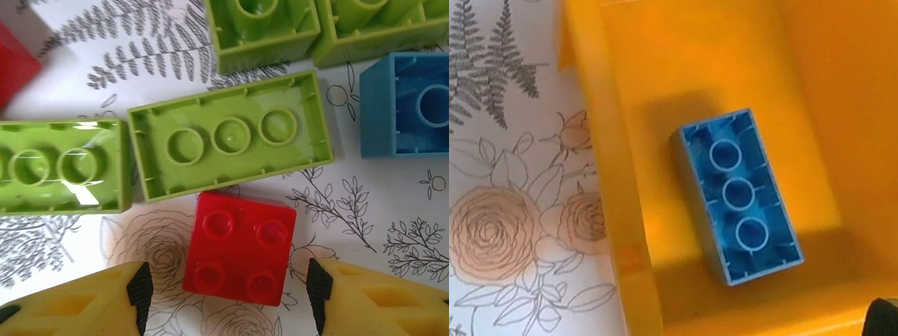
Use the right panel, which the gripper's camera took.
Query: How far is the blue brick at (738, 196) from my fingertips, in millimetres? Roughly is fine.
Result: 123 mm
